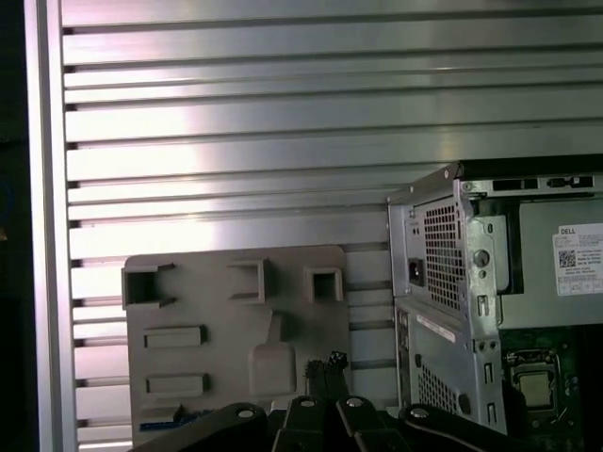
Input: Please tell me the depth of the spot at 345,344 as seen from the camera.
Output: 14.6 in.
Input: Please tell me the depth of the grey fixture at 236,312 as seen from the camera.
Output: 14.4 in.
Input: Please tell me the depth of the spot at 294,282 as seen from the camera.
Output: 14.6 in.
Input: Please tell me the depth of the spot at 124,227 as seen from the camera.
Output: 14.7 in.
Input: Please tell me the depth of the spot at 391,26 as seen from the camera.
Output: 15.2 in.
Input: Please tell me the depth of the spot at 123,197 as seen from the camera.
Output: 14.8 in.
